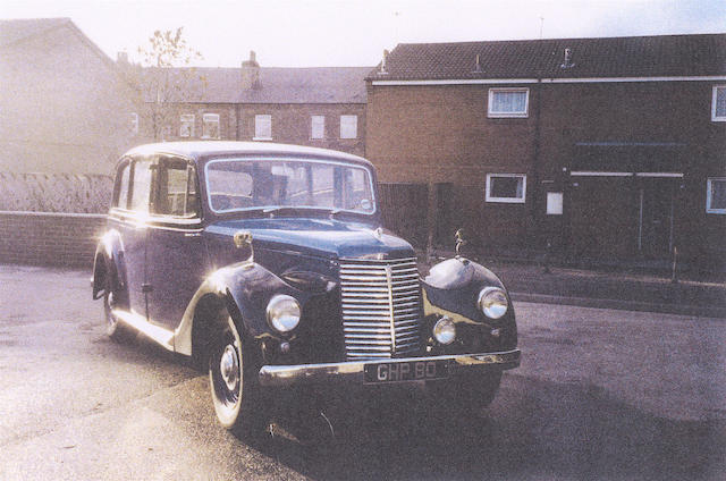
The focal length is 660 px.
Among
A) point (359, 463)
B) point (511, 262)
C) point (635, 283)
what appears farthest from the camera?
point (511, 262)

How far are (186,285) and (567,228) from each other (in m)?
19.8

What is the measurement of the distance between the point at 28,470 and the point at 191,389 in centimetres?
181

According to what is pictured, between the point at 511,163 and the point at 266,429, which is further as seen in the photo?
the point at 511,163

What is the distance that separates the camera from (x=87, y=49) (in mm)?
35156

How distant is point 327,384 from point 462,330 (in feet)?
3.71

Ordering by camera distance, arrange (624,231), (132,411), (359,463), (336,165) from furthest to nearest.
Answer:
(624,231), (336,165), (132,411), (359,463)

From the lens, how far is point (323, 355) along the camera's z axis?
13.7 ft

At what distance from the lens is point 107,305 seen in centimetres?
747

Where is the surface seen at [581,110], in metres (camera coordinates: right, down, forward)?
(7.72, -4.59, 23.23)

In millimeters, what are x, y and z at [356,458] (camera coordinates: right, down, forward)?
(-38, 1341, 4035)

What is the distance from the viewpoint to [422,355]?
14.9 ft

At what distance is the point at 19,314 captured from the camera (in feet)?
27.8

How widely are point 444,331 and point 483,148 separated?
2064 centimetres

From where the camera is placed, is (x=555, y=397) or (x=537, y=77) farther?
(x=537, y=77)

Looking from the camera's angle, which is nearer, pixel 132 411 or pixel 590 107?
pixel 132 411

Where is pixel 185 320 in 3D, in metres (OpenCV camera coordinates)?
(-1.34, 0.60, 4.95)

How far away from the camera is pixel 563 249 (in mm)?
22688

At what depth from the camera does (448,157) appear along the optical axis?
24.9 metres

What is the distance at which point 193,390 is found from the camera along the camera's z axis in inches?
214

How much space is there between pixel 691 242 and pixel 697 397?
18.5 metres

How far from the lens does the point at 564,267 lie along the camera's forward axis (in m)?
17.3

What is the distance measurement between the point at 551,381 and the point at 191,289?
330 centimetres
